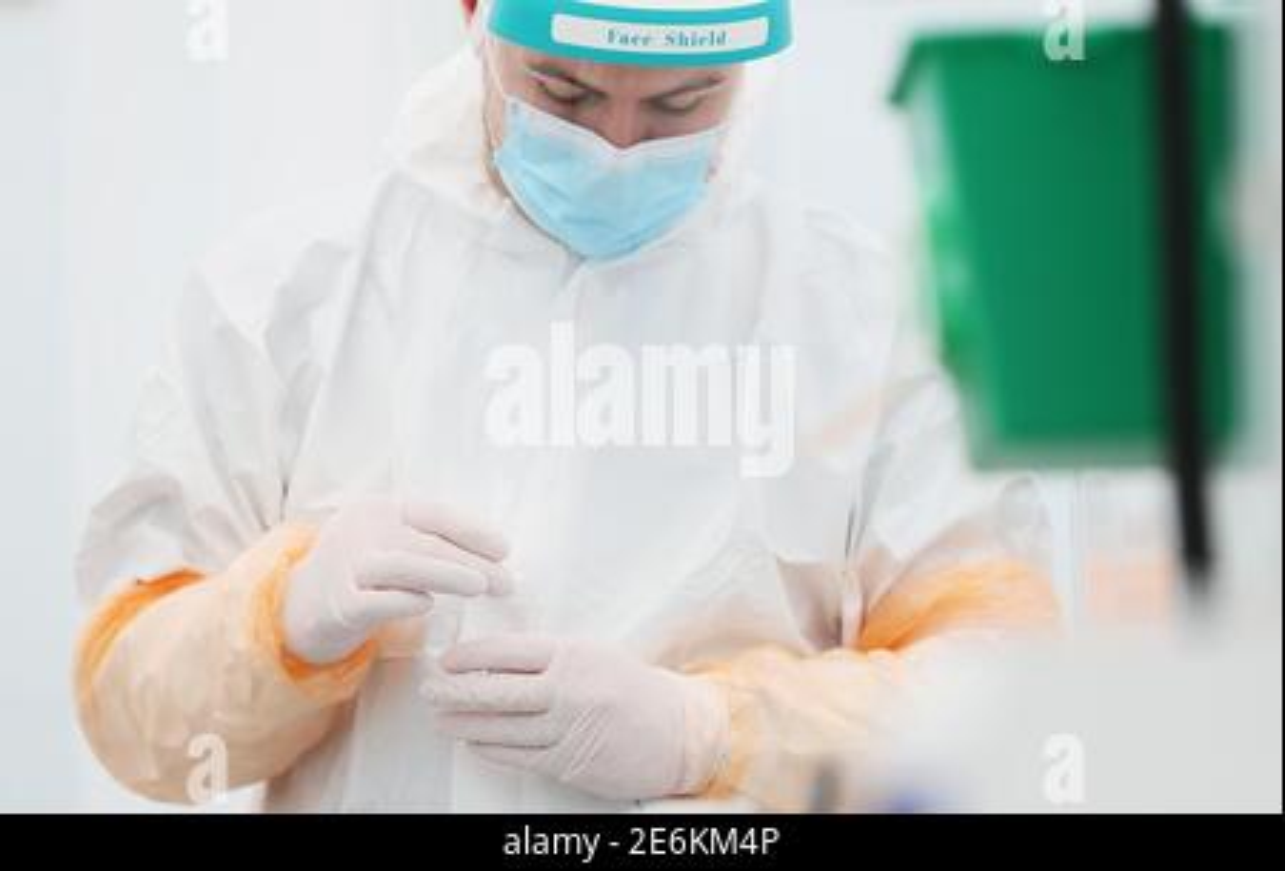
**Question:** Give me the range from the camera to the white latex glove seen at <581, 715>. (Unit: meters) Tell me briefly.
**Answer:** Depth: 1.91 m.

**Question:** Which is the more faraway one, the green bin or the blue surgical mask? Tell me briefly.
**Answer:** The blue surgical mask is farther.

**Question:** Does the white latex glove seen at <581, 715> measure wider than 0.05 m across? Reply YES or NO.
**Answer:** YES.

